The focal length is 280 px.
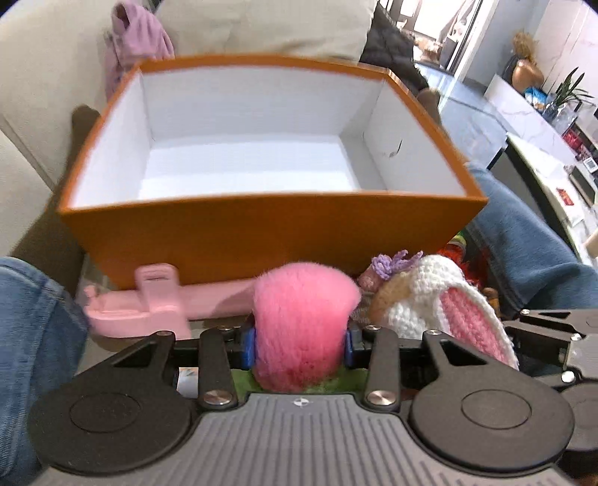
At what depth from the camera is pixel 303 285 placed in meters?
0.127

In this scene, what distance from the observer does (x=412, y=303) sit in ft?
0.480

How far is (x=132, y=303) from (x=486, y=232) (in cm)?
34.6

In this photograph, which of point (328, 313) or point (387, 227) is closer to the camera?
point (328, 313)

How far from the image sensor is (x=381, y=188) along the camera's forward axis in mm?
316

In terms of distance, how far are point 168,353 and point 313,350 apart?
5.8 centimetres

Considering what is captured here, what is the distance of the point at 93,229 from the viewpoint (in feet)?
0.425

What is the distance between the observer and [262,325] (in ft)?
0.387

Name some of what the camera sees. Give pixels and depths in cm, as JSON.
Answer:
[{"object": "pink pompom", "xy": [302, 321], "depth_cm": 11.5}]

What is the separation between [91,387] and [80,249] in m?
0.228

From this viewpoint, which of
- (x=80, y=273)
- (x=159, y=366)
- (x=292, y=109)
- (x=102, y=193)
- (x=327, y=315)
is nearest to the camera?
(x=159, y=366)

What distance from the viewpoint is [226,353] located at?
8.3 cm

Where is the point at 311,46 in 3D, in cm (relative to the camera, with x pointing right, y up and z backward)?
(1.6, 34.4, -38.2)

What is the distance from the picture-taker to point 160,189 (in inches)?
10.53

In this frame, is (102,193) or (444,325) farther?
(102,193)

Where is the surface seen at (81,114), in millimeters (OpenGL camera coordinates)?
(-316, 195, -270)

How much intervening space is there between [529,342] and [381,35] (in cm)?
68.3

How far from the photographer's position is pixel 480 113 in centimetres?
171.1
